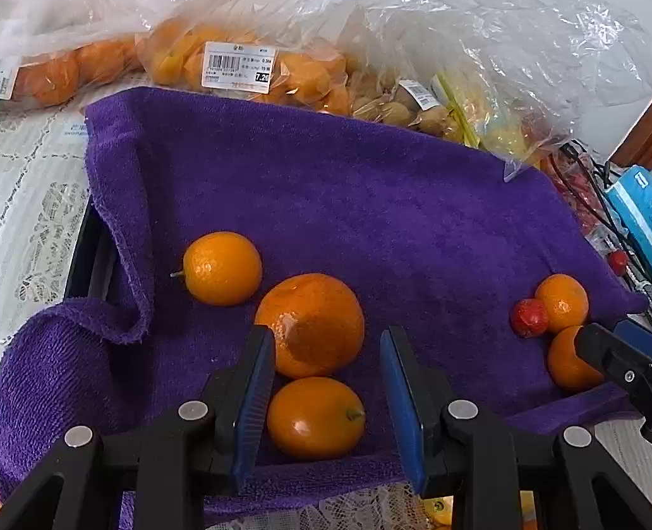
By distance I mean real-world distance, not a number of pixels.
The estimated distance from point <403, 74> to point <311, 319> is 10.2 inches.
Point <557, 77> and point <229, 291> are 8.4 inches apart.
The depth of point <536, 101> is 8.5 inches.
